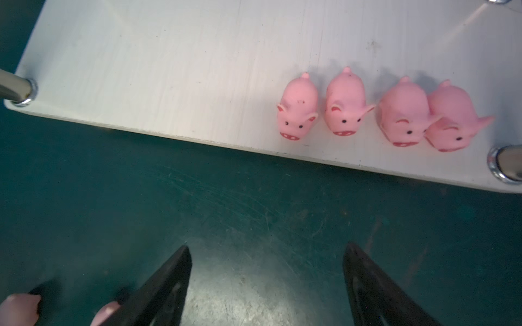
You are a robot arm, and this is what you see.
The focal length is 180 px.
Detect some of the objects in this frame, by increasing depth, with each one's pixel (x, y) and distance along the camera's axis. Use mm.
1. pink pig toy: [460, 122]; 135 mm
2. pink pig toy: [406, 116]; 137 mm
3. pink pig toy: [346, 107]; 144 mm
4. pink pig toy: [297, 107]; 146 mm
5. white shelf: [216, 72]; 181 mm

